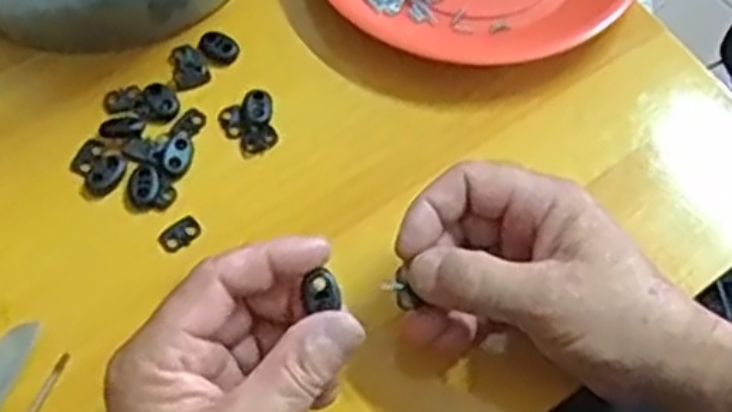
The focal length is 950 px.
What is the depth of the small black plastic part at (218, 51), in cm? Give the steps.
Edges: (203, 34), (234, 61)
Real size ≈ 2.2 cm
Apparent size = sqrt((234 - 203)^2 + (61 - 34)^2) = 41 px
Depth = focal length * real size / apparent size = 950 * 2.2 / 41 = 51.0 cm
